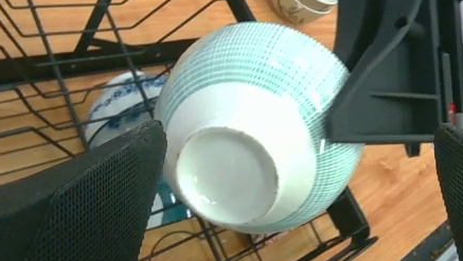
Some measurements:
Can you confirm the jaws are lined up with the bowl near (257, 172) to within 2 cm?
Answer: no
The bowl near (257, 172): how far in front of the fingers, along the direction the hand points?
Answer: 0.9 cm
